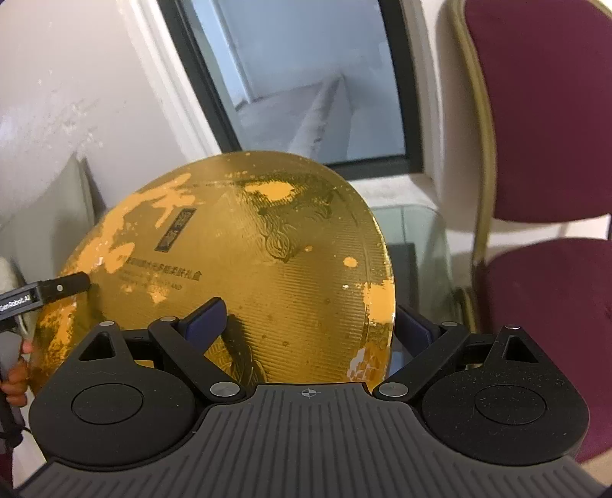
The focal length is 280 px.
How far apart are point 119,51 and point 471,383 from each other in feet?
2.45

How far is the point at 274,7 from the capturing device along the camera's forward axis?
1.352ft

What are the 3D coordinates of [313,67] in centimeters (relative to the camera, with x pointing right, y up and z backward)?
(0.1, 35.9, -49.7)

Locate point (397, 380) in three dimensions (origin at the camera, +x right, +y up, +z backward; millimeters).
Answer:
(21, -32, -61)

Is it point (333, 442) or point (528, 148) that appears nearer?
point (333, 442)

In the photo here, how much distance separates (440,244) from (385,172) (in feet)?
0.76

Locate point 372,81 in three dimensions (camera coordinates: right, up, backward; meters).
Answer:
(0.119, 0.326, -0.491)

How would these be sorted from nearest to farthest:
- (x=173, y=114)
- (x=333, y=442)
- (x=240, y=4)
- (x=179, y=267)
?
(x=333, y=442)
(x=179, y=267)
(x=240, y=4)
(x=173, y=114)

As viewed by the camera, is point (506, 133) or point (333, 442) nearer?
point (333, 442)

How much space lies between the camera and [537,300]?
32.2 cm

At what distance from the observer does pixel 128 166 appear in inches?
24.52

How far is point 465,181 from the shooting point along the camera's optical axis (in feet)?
1.50

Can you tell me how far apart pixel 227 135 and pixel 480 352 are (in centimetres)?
66.6

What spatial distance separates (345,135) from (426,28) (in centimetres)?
31.1

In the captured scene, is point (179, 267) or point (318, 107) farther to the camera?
point (318, 107)

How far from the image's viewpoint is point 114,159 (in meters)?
0.61

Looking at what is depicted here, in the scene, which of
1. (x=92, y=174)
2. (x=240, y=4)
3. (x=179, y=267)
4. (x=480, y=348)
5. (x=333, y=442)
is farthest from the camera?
(x=92, y=174)

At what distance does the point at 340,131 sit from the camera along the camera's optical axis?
1.944 ft

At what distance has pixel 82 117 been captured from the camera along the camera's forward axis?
51.8 centimetres

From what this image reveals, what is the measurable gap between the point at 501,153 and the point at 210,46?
0.60 m

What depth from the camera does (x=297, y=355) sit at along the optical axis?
0.12m

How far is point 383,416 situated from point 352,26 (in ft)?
1.92

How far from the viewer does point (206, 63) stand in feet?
1.64
